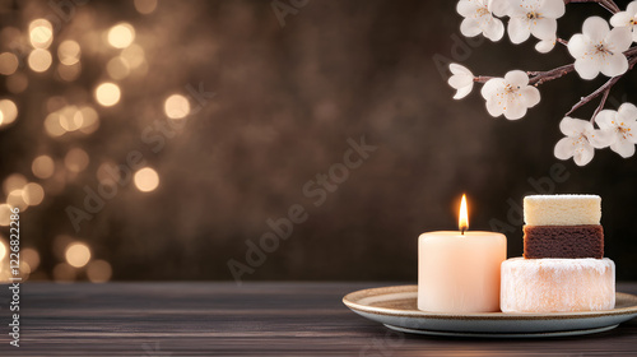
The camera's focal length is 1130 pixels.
Query: Grasp planning: width of the layered cake slice at (559, 259)? No need to be exact.
Result: 0.08 m.
Query: What does the lit white pillar candle measure across? No need to be exact.
Result: 0.06 m.
Query: Let me know the depth of the chocolate cake layer at (563, 241). No need to be exact.
Result: 0.74 m.
Query: How far does the yellow sponge cake layer at (562, 209) extend at its longest? No need to be exact.
Result: 0.05 m.
Query: If you measured straight from the chocolate cake layer at (563, 241) to the yellow sponge cake layer at (562, 209) with a ruler, what would you get? No need to be exact.
Result: 0.02 m.
